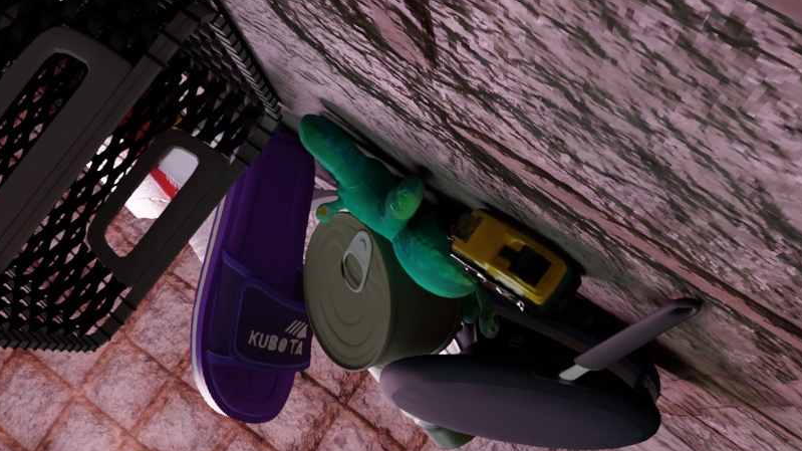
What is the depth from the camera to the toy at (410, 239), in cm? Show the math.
Opposite edges: (305, 115), (494, 336)
True size parallel to the image plane ≈ 20.3 cm
Size in pixels = √((494 − 305)² + (336 − 115)²) = 291 px
Focal length ≈ 920 px
Depth = focal length × true size / size in pixels = 920 × 20.3 / 291 = 64.2 cm
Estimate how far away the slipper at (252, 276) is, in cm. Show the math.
Opposite edges: (272, 136), (268, 421)
True size parallel to the image plane ≈ 25.3 cm
Size in pixels = √((272 − 268)² + (421 − 136)²) = 285 px
Depth = focal length × true size / size in pixels = 920 × 25.3 / 285 = 81.7 cm
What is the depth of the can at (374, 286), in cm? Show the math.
Opposite edges: (310, 239), (447, 346)
True size parallel to the image plane ≈ 14.1 cm
Size in pixels = √((447 − 310)² + (346 − 239)²) = 174 px
Depth = focal length × true size / size in pixels = 920 × 14.1 / 174 = 74.6 cm
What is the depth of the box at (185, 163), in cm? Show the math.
Opposite edges: (158, 184), (281, 103)
True size parallel to the image plane ≈ 15.0 cm
Size in pixels = √((281 − 158)² + (184 − 103)²) = 147 px
Depth = focal length × true size / size in pixels = 920 × 15.0 / 147 = 93.9 cm
